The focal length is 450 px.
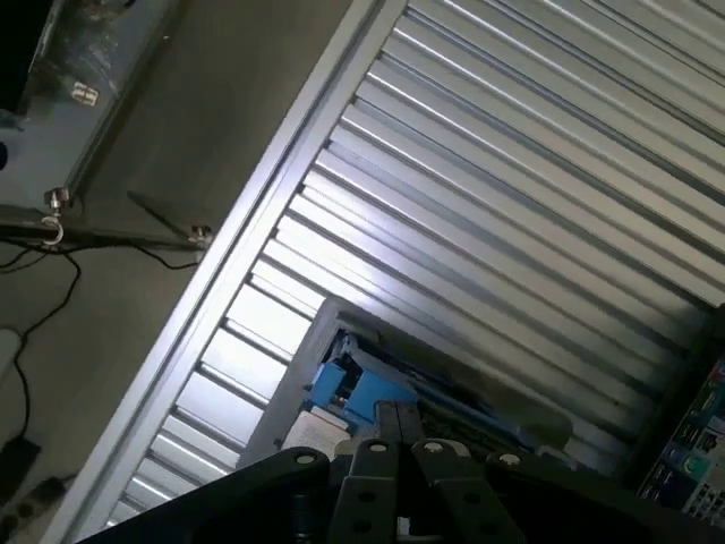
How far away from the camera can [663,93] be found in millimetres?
343

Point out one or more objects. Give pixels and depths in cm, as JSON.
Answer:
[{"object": "blue carrier", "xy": [340, 384], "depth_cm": 18.4}]

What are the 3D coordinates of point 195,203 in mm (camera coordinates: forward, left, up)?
(1181, 442, 196)

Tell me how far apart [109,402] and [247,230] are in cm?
108.5

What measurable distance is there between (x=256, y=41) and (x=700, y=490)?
1.281 meters

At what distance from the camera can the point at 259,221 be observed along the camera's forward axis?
0.345 m

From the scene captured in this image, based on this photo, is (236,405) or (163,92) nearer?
(236,405)

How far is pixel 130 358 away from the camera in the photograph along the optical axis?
1182 mm

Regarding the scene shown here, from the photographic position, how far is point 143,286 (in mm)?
1183

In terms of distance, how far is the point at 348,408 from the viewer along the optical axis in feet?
0.606

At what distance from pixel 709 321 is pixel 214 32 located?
127.6 centimetres

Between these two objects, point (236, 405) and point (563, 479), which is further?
point (236, 405)

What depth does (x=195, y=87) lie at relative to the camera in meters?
1.183

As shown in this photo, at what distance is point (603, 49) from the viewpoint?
344mm

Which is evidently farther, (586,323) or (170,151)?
(170,151)

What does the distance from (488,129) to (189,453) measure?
34.3 centimetres

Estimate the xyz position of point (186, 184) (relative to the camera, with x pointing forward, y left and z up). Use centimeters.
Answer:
(118.2, 46.7, 24.7)

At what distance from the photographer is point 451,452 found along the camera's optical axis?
0.354ft
